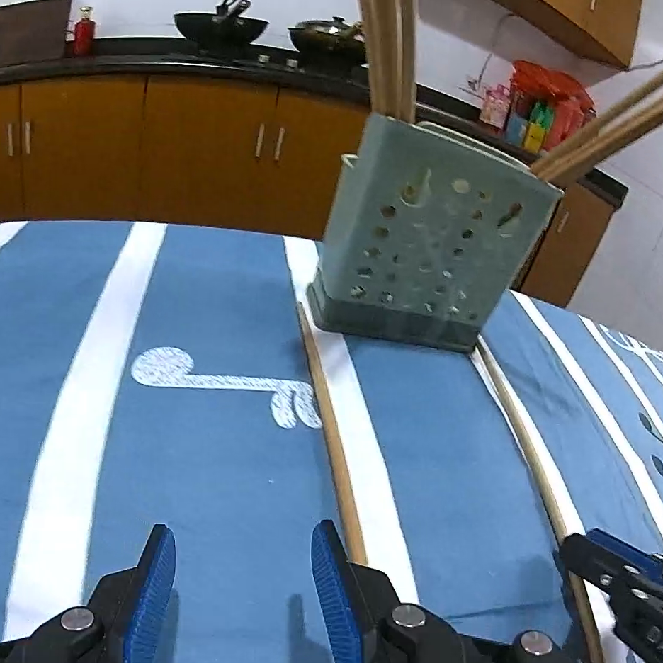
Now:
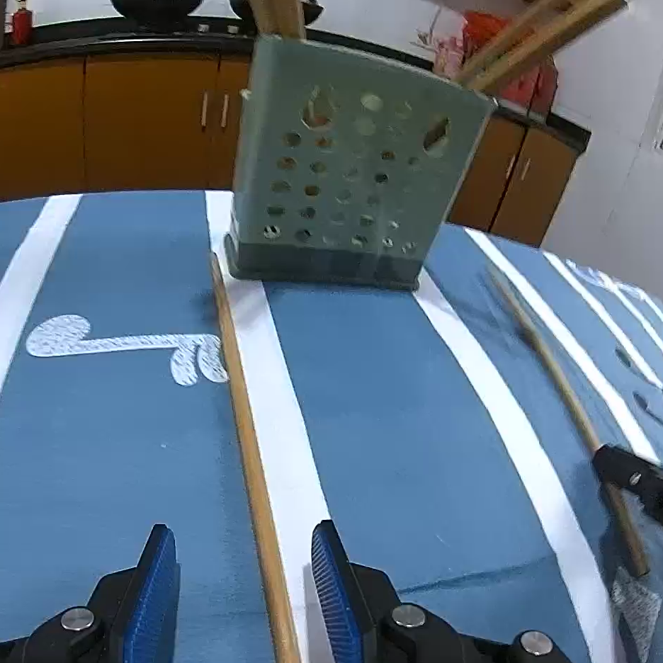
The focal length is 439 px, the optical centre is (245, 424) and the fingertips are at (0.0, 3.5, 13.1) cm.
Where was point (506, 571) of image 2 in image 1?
[538, 605]
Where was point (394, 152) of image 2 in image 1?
[473, 231]
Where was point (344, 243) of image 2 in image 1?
[418, 307]
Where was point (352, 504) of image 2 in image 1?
[425, 545]
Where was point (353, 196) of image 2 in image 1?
[432, 266]
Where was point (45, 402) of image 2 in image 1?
[156, 430]
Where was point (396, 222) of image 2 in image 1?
[464, 292]
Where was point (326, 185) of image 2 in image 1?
[411, 255]
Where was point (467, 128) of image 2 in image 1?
[536, 214]
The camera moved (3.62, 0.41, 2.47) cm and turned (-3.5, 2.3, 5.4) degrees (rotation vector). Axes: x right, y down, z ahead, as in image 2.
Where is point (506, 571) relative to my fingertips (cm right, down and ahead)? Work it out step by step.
Same point in image 1: (538, 605)
Lens distortion: too large to triangulate
Depth by eye ~ 14.7 cm
Right of the camera ~ 10.5 cm
Down from the camera ~ 5.9 cm
Offset = (right, down, depth) - fingertips = (10.5, 5.9, 14.7) - (0.0, 3.5, 13.1) = (10.5, 2.4, 1.6) cm
If I closed now, would that point be between the fingertips? no
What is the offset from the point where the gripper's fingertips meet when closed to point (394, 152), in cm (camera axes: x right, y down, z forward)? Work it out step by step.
Same point in image 1: (473, 231)
Lens distortion: too large to triangulate
Depth by eye ~ 19.1 cm
Right of the camera ~ 8.0 cm
Down from the camera ~ -14.5 cm
Offset = (right, down, depth) - fingertips = (8.0, -14.5, 19.1) - (0.0, 3.5, 13.1) = (8.0, -18.0, 6.0) cm
If I closed now, would that point be between the fingertips? no
